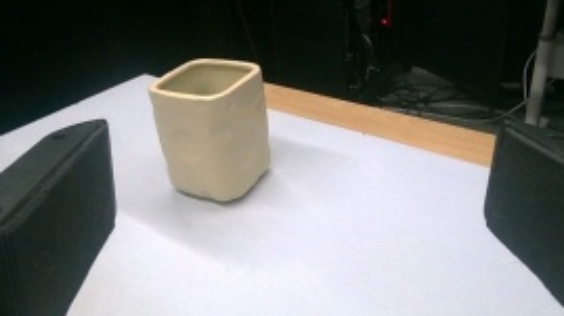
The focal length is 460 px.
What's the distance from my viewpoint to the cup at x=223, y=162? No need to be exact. Approx. 38 centimetres.
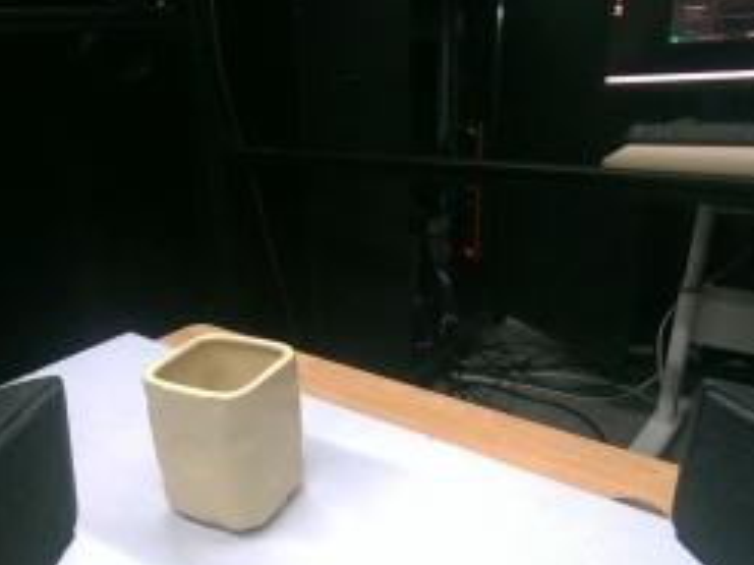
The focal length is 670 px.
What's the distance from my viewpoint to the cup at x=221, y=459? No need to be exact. Approx. 41 centimetres.
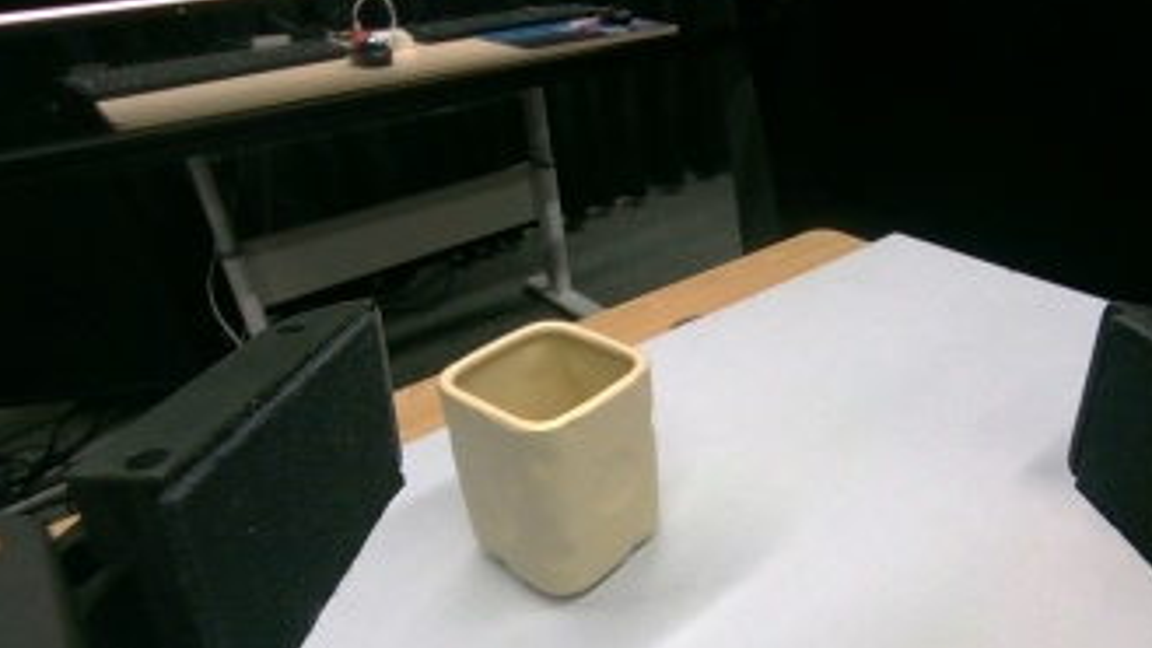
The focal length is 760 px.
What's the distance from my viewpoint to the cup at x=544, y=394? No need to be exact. Approx. 41 centimetres.
